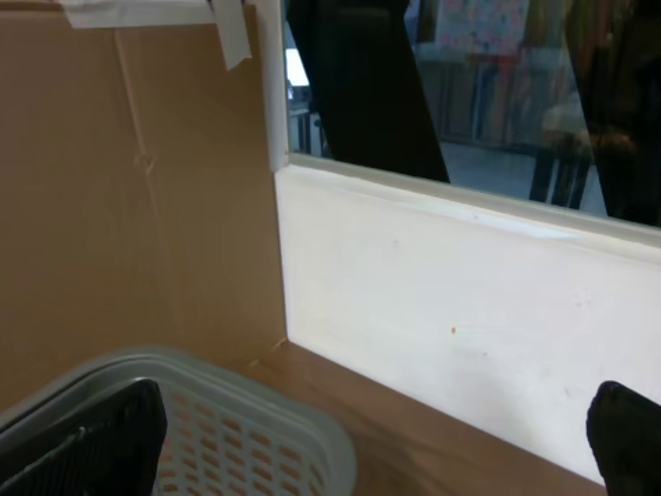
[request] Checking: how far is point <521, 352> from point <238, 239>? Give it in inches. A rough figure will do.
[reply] 18 in
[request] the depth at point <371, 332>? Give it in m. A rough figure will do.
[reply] 0.78 m
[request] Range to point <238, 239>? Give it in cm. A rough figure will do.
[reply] 74 cm
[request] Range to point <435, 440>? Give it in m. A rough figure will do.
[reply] 0.69 m
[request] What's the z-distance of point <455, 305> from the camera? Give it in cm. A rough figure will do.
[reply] 65 cm
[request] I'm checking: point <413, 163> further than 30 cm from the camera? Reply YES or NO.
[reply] YES
